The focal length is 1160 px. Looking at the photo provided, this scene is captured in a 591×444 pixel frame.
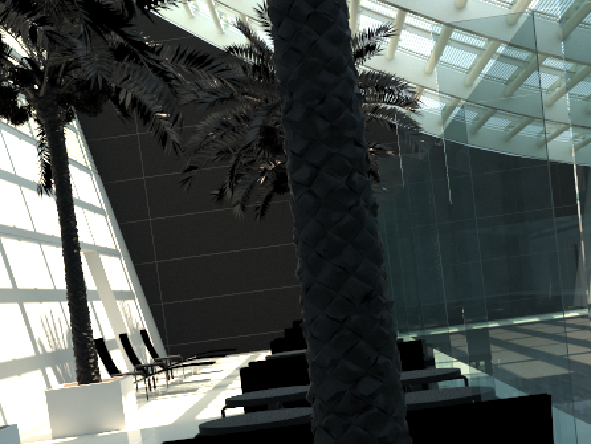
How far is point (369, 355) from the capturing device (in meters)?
3.57

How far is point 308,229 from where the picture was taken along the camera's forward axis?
3.64m

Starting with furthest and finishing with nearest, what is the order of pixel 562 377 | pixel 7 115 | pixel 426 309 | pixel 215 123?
pixel 215 123
pixel 7 115
pixel 426 309
pixel 562 377

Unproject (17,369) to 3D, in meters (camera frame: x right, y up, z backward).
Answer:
(-4.39, -2.30, -18.10)

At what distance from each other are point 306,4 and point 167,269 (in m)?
30.8

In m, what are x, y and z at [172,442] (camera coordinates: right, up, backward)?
(-0.51, -0.91, -4.74)

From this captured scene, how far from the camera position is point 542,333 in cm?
592

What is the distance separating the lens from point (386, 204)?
38.3 feet

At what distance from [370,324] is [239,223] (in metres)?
30.6

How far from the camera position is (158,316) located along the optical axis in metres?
34.1

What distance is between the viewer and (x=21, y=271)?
2085 centimetres

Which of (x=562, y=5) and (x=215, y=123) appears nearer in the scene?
(x=562, y=5)

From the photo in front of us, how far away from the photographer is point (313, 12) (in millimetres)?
3678

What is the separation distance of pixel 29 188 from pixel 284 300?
11.4 m

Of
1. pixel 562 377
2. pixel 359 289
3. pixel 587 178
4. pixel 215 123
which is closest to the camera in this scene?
pixel 587 178

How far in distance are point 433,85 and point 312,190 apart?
24.4 m

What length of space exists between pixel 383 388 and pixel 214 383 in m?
18.5

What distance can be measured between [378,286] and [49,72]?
12412 millimetres

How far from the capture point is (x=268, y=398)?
7.64 m

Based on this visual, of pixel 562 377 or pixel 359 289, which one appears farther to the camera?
pixel 562 377

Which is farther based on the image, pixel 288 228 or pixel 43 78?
pixel 288 228

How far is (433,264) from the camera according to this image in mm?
8785

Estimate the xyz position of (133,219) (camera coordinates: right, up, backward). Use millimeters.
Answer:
(-4740, 45, -34235)
